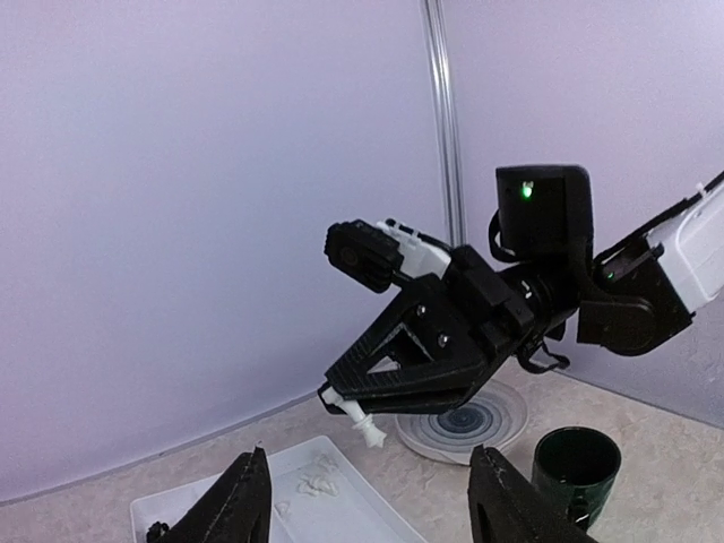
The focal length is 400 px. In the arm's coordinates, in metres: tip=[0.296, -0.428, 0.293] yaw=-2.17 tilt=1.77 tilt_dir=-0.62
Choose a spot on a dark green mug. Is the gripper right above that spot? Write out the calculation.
Dark green mug: at (577, 460)
Spot straight below the gripper: below the image
Gap right in the image ≈ 0.201 m
Gap up in the image ≈ 0.211 m
Image right, in the arm's axes = (cos(yaw), sin(yaw)) = (cos(-2.17), sin(-2.17)) = (-0.564, -0.826)
Image up, in the arm's axes = (-sin(yaw), cos(yaw)) = (0.826, -0.564)
Move = gap right * image right + gap up * image up = 0.201 * (-0.564, -0.826) + 0.211 * (0.826, -0.564) = (0.061, -0.285) m
Target = tip + move = (0.296, -0.428) + (0.061, -0.285) = (0.357, -0.713) m
Length of the move = sqrt(0.061^2 + (-0.285)^2) = 0.291 m
Lined up (within 0.02 m)? 0.291 >= 0.02, so no
